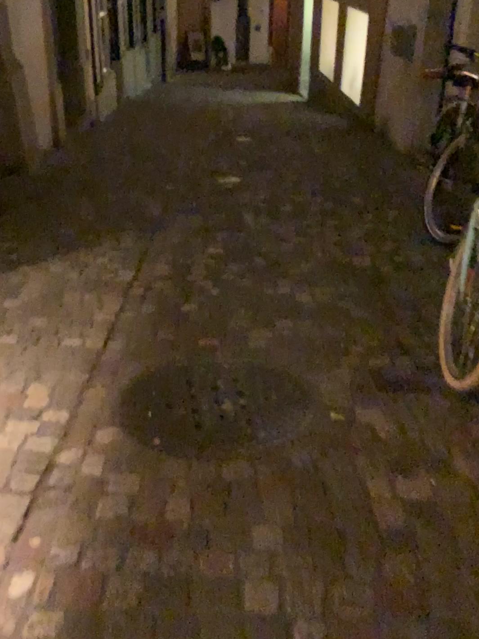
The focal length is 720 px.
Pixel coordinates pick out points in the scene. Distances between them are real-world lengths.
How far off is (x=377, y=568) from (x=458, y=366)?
1.16 meters

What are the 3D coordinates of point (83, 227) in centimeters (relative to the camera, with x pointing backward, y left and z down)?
(-442, 96, -57)

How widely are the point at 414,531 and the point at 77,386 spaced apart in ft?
4.29

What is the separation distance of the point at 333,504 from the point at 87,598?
70cm

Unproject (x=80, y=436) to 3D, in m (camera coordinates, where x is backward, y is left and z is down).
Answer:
(-2.32, 0.51, 0.38)

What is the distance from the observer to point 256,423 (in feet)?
7.98

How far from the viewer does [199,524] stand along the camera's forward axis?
6.36 ft

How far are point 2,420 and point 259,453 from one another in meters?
0.86

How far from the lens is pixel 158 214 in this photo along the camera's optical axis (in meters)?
4.70

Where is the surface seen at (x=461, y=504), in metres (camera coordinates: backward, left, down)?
(-2.00, -0.60, 0.50)

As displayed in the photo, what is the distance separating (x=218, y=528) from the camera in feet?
6.31

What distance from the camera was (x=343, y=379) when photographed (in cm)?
271

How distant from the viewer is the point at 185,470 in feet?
7.10

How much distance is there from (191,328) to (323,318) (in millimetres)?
584

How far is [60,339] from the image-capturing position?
2990 mm

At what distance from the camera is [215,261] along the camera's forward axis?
390 centimetres

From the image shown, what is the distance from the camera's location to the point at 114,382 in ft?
8.78
